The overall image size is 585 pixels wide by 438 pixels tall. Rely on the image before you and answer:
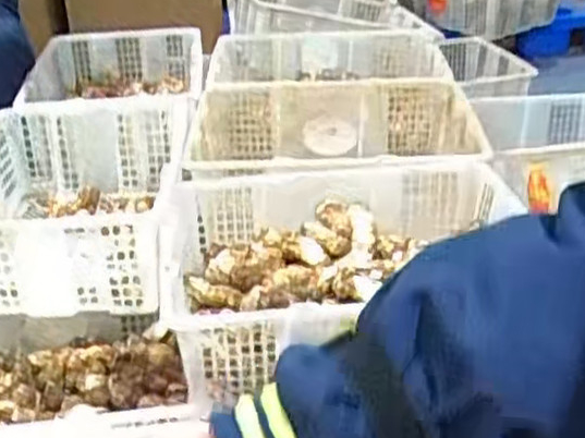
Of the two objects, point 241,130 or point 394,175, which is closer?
point 394,175

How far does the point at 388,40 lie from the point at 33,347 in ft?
3.01

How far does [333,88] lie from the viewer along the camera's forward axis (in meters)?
1.38

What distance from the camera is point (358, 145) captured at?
145.5cm

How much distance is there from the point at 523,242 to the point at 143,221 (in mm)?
705

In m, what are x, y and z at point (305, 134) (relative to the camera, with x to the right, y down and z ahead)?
(0.023, -0.150, 1.414)

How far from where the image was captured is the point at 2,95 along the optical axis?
1.39 meters

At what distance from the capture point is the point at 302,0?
172.8 cm

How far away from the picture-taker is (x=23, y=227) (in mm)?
998

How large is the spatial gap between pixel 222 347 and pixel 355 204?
0.34 metres

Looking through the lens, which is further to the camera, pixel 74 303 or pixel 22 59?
pixel 22 59

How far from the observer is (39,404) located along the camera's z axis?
105.9 cm

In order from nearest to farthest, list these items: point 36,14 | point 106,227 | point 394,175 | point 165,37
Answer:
point 106,227
point 394,175
point 165,37
point 36,14

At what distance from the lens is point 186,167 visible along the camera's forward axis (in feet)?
3.73

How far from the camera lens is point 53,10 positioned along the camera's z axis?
177.1 centimetres

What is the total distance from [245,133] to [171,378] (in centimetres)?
46.5

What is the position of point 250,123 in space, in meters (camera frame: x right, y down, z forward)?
(-0.075, -0.168, 1.402)

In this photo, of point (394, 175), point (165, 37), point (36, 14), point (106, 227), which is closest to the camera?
point (106, 227)

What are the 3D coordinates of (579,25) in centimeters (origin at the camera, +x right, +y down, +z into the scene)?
(96.8, -65.4, 274.5)

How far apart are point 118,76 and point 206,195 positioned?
23.14 inches

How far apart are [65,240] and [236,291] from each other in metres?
0.23

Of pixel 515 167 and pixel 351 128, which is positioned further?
pixel 351 128

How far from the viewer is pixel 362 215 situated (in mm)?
1108
